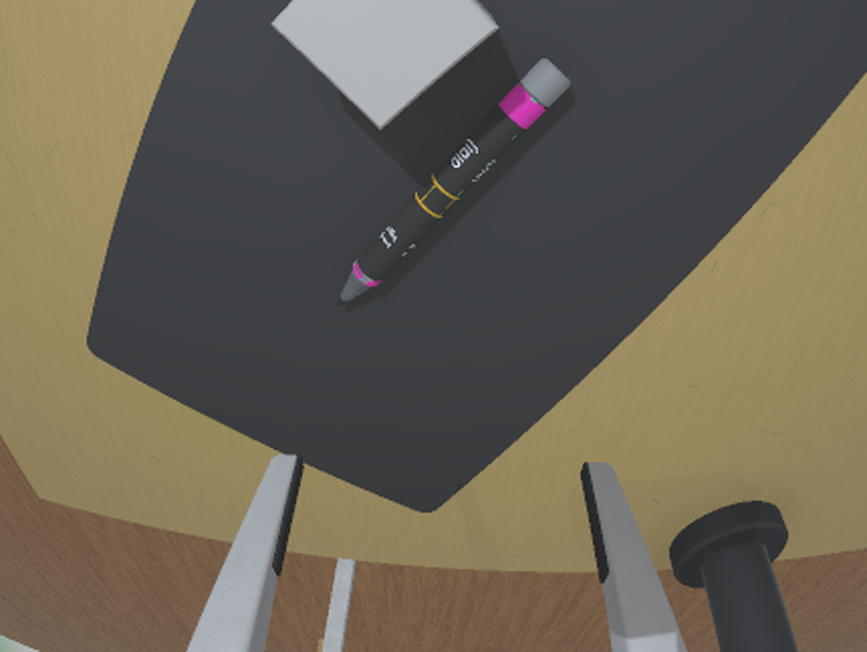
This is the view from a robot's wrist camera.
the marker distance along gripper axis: 109 mm
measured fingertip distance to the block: 117 mm
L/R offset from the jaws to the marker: right: 4 mm
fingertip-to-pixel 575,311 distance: 141 mm
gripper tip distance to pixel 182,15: 184 mm
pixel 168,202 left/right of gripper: left
